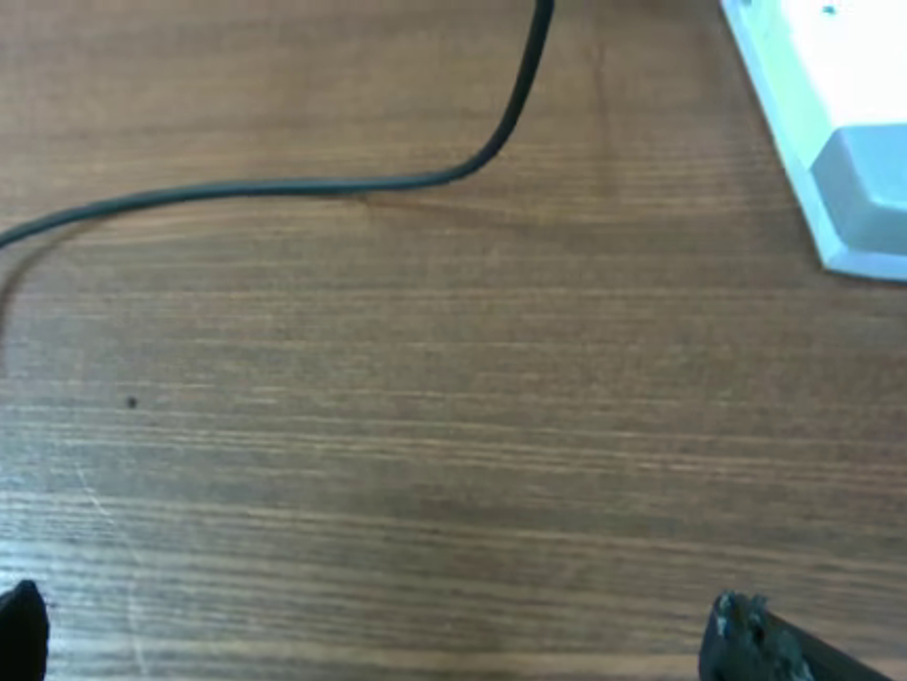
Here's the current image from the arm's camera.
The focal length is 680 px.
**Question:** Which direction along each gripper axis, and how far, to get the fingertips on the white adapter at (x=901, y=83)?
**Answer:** right by 135 millimetres, up by 68 millimetres, forward by 120 millimetres

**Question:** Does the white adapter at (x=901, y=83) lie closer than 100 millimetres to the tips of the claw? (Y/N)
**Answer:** N

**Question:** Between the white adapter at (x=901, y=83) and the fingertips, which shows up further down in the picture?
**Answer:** the fingertips

